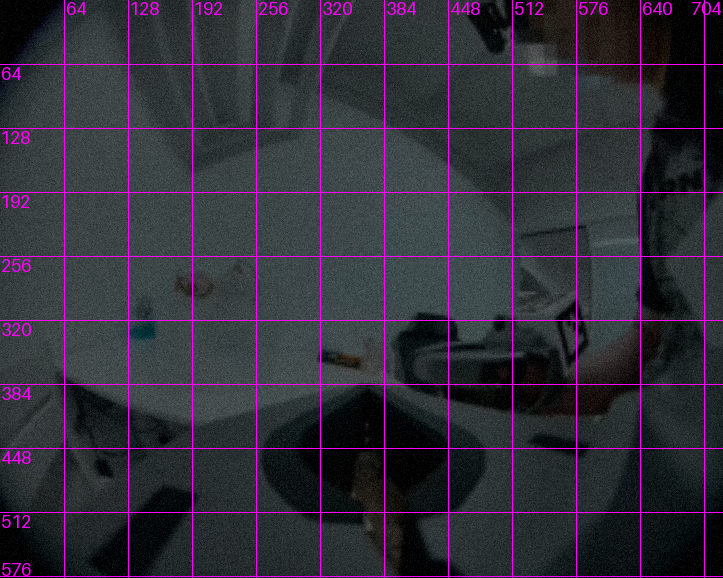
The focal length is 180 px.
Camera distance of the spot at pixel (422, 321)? 118.0 centimeters
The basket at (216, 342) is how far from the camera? 45.9 centimeters
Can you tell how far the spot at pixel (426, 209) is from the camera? 128.7 centimeters
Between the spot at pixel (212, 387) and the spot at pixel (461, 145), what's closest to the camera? The spot at pixel (212, 387)
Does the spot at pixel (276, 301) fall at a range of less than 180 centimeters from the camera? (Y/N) Y
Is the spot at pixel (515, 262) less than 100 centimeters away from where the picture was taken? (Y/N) N
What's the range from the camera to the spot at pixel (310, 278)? 94.6 centimeters
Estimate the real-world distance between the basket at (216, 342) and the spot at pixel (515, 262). 283.7 centimeters
